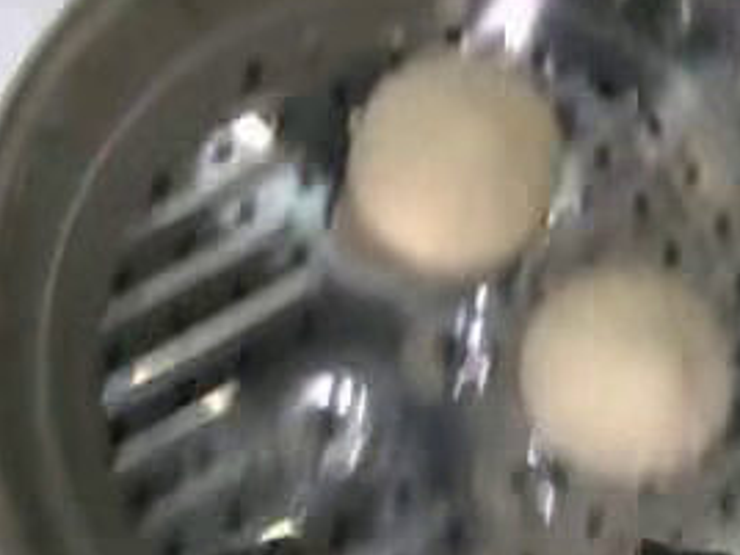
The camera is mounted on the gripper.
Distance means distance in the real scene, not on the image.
Between the spot at (363, 15) and the spot at (583, 205), the distance is eleven centimetres.
As far as I can tell, the spot at (363, 15) is thirty-five centimetres from the camera.
Of the spot at (432, 95) and the spot at (4, 109), the one sitting further away is the spot at (432, 95).
The distance from the spot at (4, 109) to the spot at (459, 169) is fourteen centimetres.
The 3D distance between the spot at (363, 537) and the spot at (432, 95) comes to fifteen centimetres.
Measured from the camera, the farther of the spot at (459, 169) and the spot at (675, 219) is the spot at (675, 219).
